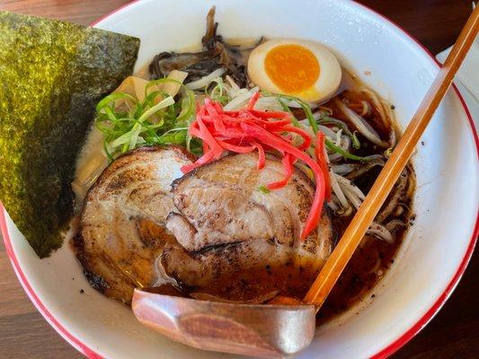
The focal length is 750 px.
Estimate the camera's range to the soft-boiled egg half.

Somewhere near 467 millimetres.

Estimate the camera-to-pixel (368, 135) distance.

The camera is 451 millimetres from pixel (368, 135).

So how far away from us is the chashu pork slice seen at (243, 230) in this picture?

Maybe 372 millimetres.

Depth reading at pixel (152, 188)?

Roughly 398 millimetres from the viewpoint.

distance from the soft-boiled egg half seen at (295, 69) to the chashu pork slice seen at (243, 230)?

Around 137 millimetres.

